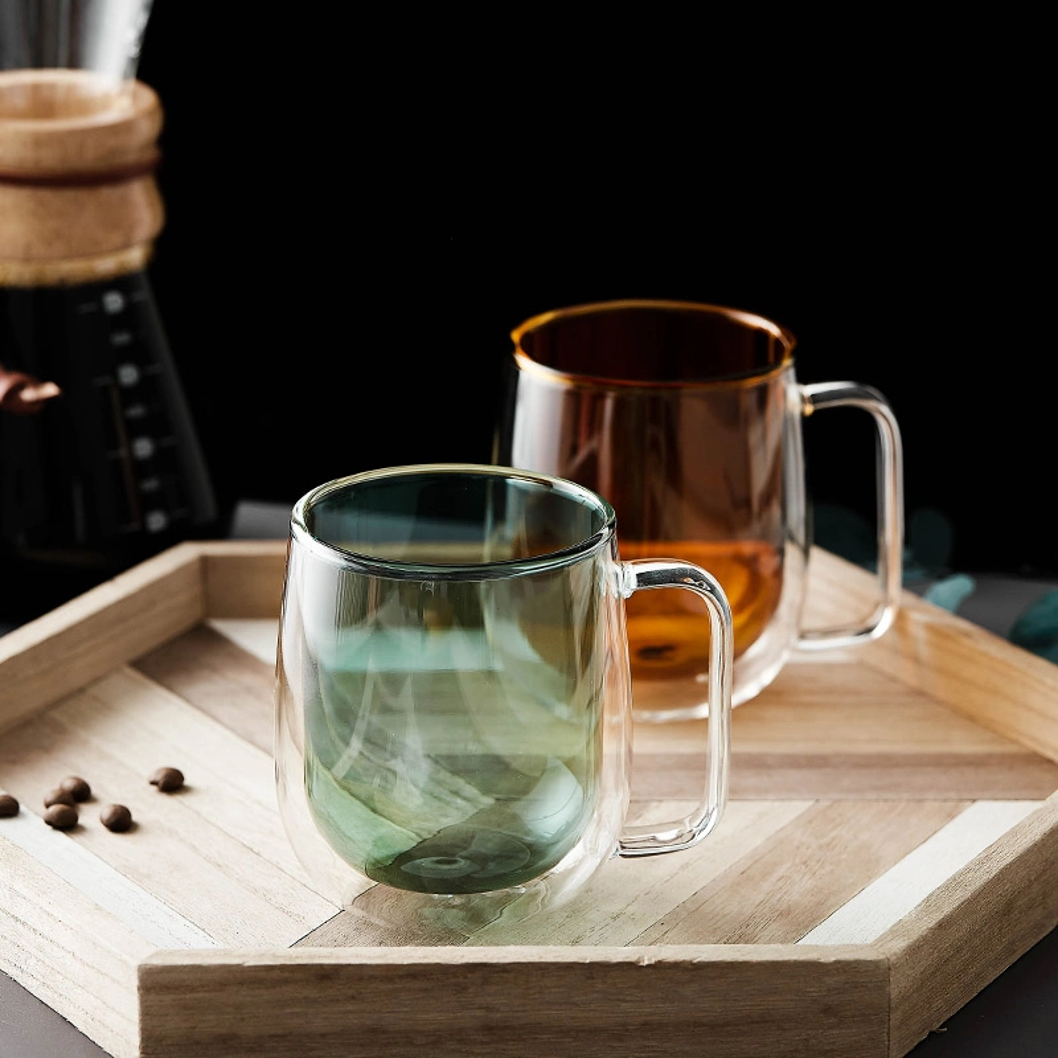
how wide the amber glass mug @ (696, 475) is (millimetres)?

77 mm, roughly.

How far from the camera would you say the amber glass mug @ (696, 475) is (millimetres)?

It's 698 mm away.

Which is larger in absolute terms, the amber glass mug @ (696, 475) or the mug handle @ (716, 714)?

In real life, the amber glass mug.

